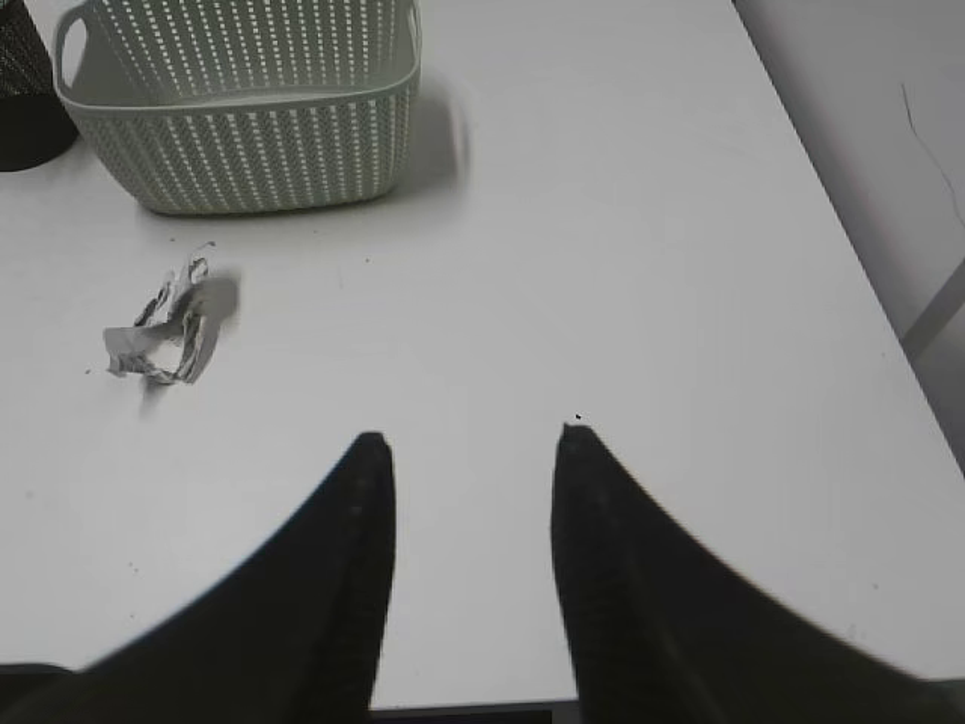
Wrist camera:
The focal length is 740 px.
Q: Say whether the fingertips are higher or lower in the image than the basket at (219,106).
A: lower
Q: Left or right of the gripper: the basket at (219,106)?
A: left
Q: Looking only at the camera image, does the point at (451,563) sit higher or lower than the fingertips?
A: lower
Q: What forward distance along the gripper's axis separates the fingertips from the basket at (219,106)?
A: 311 mm
